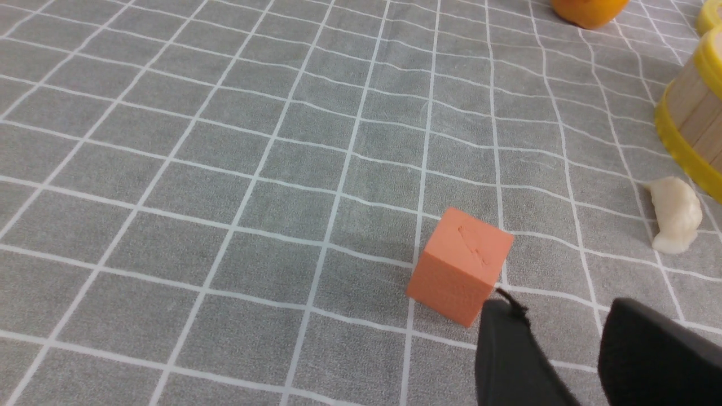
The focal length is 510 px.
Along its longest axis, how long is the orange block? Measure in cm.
4.8cm
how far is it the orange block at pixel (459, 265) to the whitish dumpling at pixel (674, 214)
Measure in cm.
16.8cm
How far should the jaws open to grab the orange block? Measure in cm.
3.4cm
